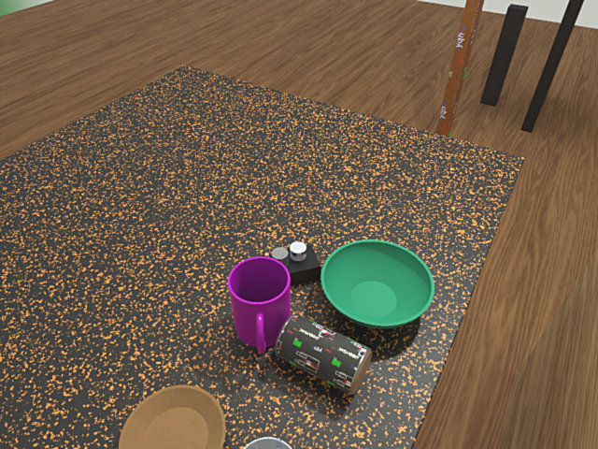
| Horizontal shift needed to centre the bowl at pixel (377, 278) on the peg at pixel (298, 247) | 14 cm |
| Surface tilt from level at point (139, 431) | 34 deg |
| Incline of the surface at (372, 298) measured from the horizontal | 0 deg |
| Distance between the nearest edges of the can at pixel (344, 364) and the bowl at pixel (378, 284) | 3 cm |
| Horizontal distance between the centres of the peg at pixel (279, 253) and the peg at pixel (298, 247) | 4 cm |
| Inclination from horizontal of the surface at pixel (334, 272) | 50 deg |
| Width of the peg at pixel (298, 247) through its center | 3 cm |
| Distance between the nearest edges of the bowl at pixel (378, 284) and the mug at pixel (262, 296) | 5 cm |
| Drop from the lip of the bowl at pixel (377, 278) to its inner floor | 5 cm |
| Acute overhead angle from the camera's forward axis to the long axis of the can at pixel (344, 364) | 60 deg |
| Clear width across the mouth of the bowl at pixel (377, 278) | 17 cm |
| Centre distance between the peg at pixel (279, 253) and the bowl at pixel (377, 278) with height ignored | 16 cm |
